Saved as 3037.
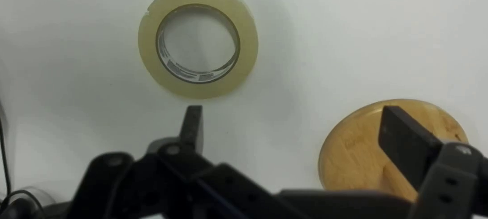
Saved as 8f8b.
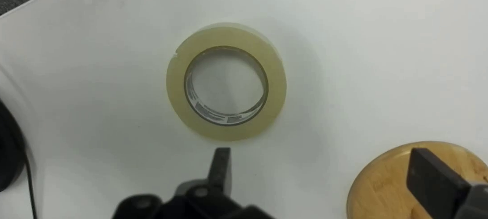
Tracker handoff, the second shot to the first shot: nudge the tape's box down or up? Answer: up
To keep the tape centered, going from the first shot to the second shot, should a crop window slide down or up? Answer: down
